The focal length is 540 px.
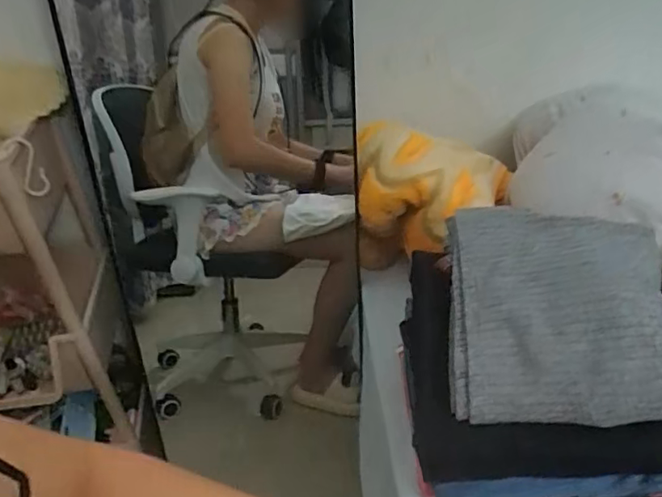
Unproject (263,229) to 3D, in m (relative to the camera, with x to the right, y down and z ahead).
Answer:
(-0.184, -0.052, 1.507)

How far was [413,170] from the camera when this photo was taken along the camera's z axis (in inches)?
28.62

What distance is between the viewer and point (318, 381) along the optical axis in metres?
1.674

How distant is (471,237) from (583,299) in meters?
0.127

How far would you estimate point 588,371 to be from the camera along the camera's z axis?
16.57 inches

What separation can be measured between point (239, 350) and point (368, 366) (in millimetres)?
1051

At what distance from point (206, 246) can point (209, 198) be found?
14.1 cm

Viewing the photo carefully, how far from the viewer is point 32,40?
819 millimetres

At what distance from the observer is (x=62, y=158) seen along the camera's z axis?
0.952 m

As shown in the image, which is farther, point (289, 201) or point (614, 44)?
point (289, 201)

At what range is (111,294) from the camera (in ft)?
4.126

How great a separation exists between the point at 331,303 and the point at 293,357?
0.315 m

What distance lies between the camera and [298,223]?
149.4 centimetres

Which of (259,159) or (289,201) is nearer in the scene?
(259,159)

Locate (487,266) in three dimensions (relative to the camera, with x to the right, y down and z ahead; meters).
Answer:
(0.149, 0.017, 0.508)

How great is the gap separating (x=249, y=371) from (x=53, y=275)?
1118 millimetres

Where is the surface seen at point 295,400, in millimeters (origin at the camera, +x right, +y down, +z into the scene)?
(-106, 458, 1659)

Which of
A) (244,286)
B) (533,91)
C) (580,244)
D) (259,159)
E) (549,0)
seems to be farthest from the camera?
(244,286)

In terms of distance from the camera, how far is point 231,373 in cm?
187.5

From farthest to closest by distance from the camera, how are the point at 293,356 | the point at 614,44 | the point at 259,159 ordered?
the point at 293,356 > the point at 259,159 > the point at 614,44

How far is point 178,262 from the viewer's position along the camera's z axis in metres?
1.499

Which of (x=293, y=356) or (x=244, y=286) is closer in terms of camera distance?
(x=293, y=356)

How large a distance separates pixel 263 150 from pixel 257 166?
2.36 inches
